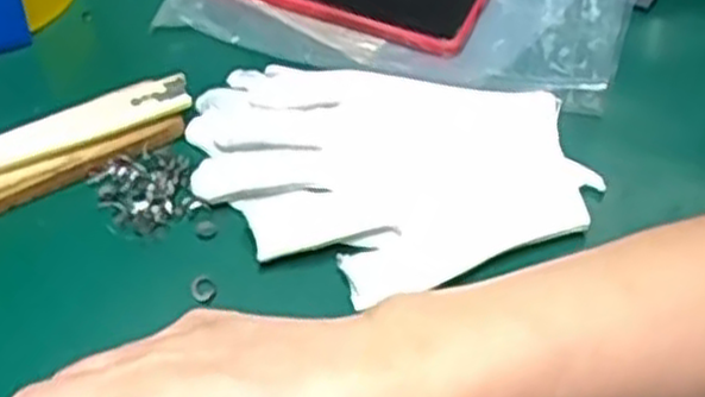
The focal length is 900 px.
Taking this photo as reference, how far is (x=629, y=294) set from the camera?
29.8cm

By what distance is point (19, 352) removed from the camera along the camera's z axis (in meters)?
0.359

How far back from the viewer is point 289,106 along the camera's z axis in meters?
0.430

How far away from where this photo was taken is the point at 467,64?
0.467 meters

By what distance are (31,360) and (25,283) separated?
0.122 feet

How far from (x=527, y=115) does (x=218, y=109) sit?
150mm

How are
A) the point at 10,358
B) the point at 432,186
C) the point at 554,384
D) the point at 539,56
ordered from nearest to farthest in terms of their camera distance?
the point at 554,384
the point at 10,358
the point at 432,186
the point at 539,56

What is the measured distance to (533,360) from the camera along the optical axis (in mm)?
288

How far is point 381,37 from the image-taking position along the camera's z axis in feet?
1.579

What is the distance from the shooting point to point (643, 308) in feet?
0.966

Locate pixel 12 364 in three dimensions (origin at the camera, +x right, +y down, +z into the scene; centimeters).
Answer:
(-13.1, 6.4, 35.6)

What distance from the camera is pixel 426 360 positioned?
28.4 centimetres

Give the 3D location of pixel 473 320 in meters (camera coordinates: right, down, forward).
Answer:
(0.040, 0.040, 0.298)

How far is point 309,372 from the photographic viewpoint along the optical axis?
0.911ft

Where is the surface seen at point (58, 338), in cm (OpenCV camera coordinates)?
(-11.7, 5.5, 36.4)

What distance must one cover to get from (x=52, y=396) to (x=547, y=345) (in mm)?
157

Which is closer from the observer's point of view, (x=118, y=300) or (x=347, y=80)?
(x=118, y=300)

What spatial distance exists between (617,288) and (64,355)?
213 millimetres

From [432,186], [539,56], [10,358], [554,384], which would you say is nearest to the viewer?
[554,384]

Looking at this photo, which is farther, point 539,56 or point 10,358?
point 539,56

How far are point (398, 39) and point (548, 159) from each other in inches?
4.46

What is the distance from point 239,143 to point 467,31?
0.145 metres
